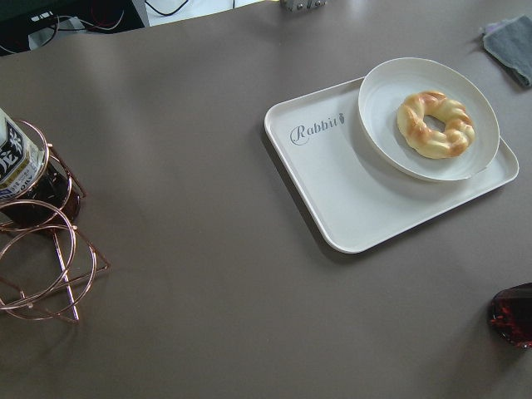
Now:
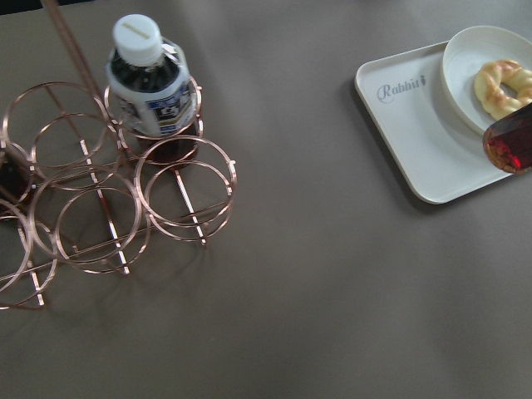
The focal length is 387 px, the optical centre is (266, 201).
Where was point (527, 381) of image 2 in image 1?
out of view
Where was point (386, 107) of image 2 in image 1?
[299, 149]
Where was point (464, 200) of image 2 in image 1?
[389, 245]
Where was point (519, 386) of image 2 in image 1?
out of view
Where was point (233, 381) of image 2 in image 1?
out of view
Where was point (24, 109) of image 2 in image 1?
out of view
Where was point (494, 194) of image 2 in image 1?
[422, 236]
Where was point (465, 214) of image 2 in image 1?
[390, 260]
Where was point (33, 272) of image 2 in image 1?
out of view
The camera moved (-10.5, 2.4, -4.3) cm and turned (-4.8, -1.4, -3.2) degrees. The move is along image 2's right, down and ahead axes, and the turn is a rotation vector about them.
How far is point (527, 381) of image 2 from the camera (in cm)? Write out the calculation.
Match in image 1: out of view, so can't triangulate
Estimated depth ≈ 45.2 cm
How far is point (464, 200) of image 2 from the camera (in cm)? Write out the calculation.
Match in image 1: (389, 245)
Lens distortion: small
With the camera's turn undone = (389, 245) rotated by (4.8, 1.4, 3.2) degrees = (397, 220)
Parallax in x = 397 - 464 = -67 px
Pixels from centre = 397 - 266 = 131 px
Depth = (focal length * move right - pixels from centre * move ahead) / parallax = (387 * (-10.5) - 131 * (-4.3)) / (-67) = (-4063.5 - (-563.3)) / (-67) = -3500.2 / (-67) = 52.2 cm
